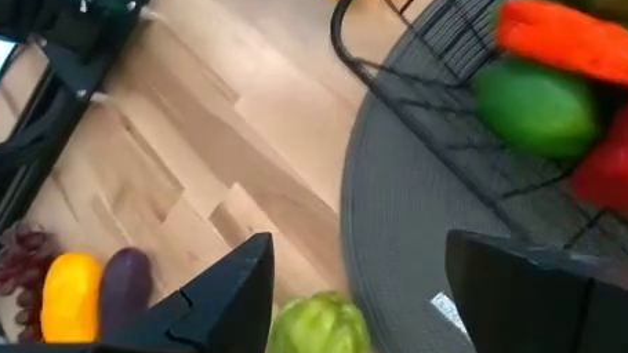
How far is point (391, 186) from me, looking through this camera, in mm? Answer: I'd estimate 316 mm.
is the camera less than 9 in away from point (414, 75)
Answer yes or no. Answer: No.
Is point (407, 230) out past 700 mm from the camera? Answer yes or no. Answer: No.
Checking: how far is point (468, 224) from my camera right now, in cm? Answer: 28.8 cm from the camera.
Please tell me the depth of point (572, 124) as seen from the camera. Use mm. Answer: Roughly 223 mm from the viewpoint.
